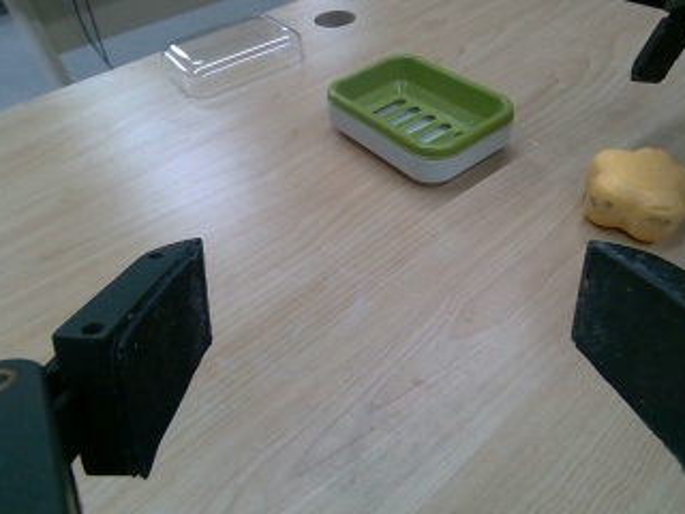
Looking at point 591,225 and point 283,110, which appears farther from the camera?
point 283,110

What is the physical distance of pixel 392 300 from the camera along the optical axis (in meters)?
0.273

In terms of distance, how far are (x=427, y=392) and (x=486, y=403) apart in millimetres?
29

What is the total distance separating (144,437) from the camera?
7.5cm

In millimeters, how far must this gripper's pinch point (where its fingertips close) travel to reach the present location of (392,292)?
168

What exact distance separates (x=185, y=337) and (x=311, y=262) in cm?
20.8

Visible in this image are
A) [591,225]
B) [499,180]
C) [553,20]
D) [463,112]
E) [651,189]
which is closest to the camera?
[651,189]

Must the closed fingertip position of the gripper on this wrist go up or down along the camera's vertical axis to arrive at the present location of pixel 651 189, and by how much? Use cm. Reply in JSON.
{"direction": "up", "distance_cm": 4.1}

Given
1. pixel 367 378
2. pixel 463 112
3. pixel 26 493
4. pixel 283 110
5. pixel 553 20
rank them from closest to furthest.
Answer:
pixel 26 493 < pixel 367 378 < pixel 463 112 < pixel 283 110 < pixel 553 20

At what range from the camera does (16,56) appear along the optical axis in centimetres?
221.2

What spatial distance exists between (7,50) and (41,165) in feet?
8.238

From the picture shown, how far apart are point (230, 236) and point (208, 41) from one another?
27.8 centimetres

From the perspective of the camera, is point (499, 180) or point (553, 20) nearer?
point (499, 180)

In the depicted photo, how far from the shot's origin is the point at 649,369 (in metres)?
0.081

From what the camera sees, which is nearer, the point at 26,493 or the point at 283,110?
the point at 26,493

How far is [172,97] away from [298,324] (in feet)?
0.991

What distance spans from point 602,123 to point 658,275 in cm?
34.2

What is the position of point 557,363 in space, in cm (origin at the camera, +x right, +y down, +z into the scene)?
(11.1, 5.5, 23.8)

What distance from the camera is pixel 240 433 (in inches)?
9.01

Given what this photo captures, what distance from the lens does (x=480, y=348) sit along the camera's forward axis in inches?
9.76

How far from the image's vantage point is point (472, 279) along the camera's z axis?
0.913 ft

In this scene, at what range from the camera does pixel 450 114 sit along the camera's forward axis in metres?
0.377

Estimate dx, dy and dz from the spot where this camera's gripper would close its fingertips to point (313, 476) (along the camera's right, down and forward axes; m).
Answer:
(-0.024, 0.099, 0.101)

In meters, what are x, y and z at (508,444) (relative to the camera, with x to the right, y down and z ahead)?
(0.077, 0.087, 0.214)

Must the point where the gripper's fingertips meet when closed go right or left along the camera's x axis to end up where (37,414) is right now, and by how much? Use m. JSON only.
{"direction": "left", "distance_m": 0.049}

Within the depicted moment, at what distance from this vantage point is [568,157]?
34.4 centimetres

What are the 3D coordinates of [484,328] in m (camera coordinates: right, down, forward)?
(0.079, 0.039, 0.255)
